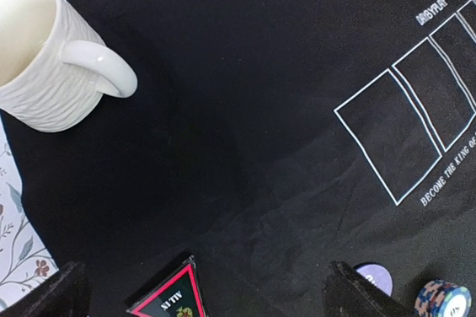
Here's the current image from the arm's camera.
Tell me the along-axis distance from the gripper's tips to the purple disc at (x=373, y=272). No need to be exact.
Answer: Looks like 6 centimeters.
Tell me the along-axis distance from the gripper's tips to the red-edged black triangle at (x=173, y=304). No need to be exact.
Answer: Looks like 5 centimeters.
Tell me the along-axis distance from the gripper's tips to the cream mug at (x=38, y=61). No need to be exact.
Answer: Looks like 9 centimeters.
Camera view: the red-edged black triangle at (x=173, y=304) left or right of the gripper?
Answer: Hmm, left.
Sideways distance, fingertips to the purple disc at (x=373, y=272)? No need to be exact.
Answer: Probably 13 centimeters right.
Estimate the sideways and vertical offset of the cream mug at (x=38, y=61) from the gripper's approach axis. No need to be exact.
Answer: It's 10 centimeters left and 6 centimeters up in the gripper's frame.
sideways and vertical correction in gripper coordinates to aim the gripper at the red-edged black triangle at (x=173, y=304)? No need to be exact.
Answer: Go 2 centimeters left and 10 centimeters down.
